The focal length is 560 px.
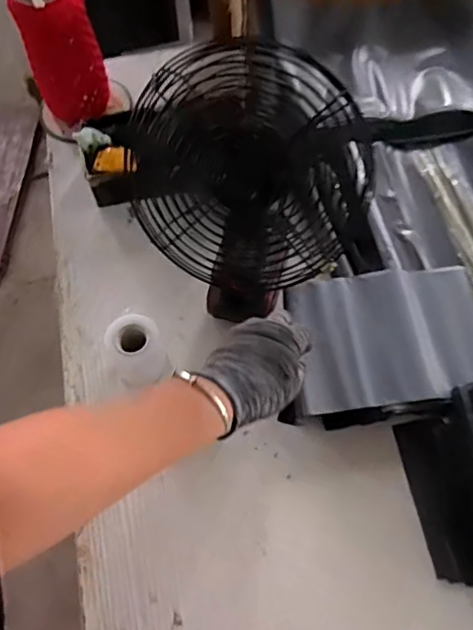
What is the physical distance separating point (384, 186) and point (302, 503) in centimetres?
39.9

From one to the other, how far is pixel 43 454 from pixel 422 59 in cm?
76.6

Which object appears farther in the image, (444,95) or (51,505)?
(444,95)

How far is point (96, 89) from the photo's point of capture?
2.638 feet

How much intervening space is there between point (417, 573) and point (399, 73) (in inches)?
25.57

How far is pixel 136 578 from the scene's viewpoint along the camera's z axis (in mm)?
528

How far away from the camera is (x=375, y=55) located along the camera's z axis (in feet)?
2.712

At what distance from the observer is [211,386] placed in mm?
453

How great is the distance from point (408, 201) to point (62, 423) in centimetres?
51.4

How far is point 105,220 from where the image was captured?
2.385 ft

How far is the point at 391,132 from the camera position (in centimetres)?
75.0

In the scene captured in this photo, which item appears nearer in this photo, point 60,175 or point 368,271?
point 368,271

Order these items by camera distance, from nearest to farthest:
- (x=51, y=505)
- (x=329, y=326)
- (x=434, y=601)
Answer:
(x=51, y=505) < (x=434, y=601) < (x=329, y=326)

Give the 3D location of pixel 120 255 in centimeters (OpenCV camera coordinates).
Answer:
(-14.9, -7.7, 71.3)

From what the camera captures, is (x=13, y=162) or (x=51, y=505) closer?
(x=51, y=505)

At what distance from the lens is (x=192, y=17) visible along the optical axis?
4.888 feet

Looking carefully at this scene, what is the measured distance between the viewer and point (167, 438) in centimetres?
42.3

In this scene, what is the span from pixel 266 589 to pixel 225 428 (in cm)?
18.3

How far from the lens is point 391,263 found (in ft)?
2.129

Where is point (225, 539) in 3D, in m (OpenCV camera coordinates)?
(-0.011, 0.218, 0.542)

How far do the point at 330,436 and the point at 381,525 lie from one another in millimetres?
98

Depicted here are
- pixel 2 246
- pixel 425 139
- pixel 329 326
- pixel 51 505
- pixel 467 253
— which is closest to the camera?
pixel 51 505

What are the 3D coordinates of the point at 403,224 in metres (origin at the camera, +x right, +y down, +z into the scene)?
(0.201, -0.110, 0.679)
